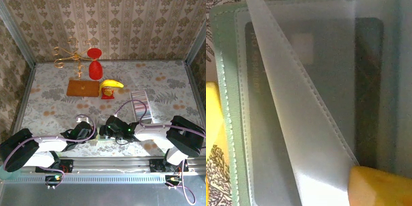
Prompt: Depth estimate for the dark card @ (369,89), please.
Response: Roughly 9.3 centimeters

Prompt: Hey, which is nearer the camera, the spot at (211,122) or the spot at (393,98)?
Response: The spot at (393,98)

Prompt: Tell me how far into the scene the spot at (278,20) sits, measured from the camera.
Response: Roughly 10.0 centimeters

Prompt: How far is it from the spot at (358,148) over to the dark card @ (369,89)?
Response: Roughly 2.2 centimeters

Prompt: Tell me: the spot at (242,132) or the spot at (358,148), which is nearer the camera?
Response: The spot at (358,148)

